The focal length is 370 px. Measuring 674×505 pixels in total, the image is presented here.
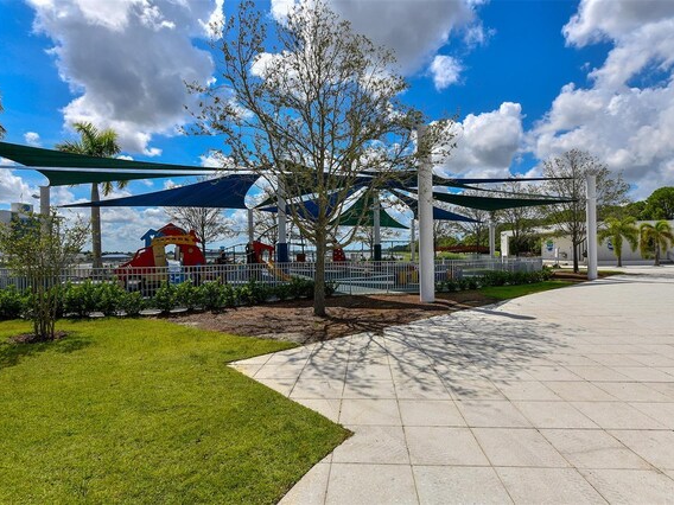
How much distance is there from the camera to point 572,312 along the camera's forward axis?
368 inches

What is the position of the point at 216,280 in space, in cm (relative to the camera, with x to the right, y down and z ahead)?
(-344, 80, 1076)

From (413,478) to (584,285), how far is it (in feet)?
56.5

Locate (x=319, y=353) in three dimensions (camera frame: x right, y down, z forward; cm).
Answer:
(-26, 161, 588)

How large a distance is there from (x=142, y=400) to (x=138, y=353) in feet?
6.87

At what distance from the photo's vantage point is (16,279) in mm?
10312

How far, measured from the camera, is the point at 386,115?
917cm

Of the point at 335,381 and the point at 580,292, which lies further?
the point at 580,292

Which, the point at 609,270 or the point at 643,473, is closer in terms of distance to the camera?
the point at 643,473

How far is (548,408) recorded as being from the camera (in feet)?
12.2

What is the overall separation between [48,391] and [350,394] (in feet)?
11.1

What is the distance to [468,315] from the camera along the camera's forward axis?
9.10 meters

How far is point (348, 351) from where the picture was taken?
604 centimetres

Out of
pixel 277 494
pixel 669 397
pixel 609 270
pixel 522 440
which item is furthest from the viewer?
pixel 609 270

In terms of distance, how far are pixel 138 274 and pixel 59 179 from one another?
4111 mm

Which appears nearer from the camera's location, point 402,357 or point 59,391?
point 59,391

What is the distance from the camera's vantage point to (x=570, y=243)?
3851 cm

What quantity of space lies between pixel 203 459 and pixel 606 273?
25.4m

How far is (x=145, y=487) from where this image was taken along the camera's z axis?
2.52 meters

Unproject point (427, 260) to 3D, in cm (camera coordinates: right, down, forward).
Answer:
(278, 23, 1114)

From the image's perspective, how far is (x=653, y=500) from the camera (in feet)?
7.59

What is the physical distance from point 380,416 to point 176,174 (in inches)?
406

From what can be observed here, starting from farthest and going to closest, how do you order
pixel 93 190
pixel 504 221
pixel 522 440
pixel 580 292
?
pixel 504 221
pixel 93 190
pixel 580 292
pixel 522 440
